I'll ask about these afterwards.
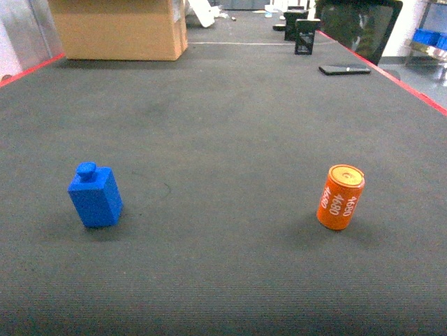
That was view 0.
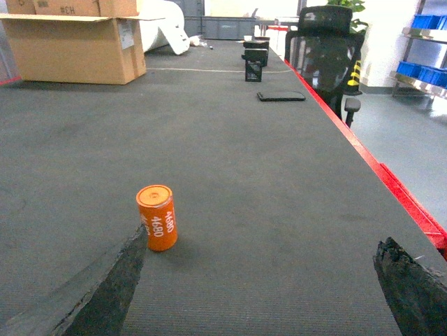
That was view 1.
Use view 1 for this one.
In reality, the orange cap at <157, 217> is 0.04 m wide.
